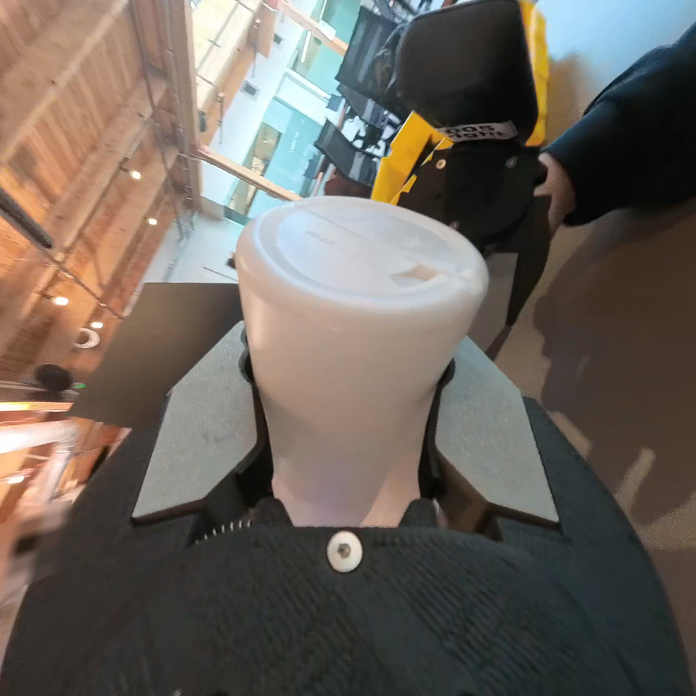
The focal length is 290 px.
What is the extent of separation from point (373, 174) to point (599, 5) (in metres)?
2.755

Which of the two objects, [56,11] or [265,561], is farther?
[56,11]

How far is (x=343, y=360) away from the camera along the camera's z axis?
6.9 centimetres

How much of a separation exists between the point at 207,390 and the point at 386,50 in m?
2.385

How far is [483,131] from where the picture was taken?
147 millimetres

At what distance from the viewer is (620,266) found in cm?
22.4

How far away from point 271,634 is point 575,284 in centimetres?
30.8

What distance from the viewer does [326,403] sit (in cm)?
8.0

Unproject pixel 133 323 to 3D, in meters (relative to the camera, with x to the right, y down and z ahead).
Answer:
(-0.415, -0.047, 0.565)

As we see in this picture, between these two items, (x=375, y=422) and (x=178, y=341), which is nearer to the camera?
(x=375, y=422)

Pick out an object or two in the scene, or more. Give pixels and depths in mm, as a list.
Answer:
- lid [341, 250]: 77 mm
- dark sleeve [640, 132]: 174 mm

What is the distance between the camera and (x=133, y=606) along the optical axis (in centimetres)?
4.4

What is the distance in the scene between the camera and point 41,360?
409.1 centimetres

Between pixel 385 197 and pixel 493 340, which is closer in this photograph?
pixel 493 340

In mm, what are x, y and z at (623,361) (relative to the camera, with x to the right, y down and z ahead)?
(190, 10, 201)

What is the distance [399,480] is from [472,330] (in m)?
0.096

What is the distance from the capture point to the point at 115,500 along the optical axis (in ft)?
0.200

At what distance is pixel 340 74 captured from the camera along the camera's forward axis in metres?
1.899
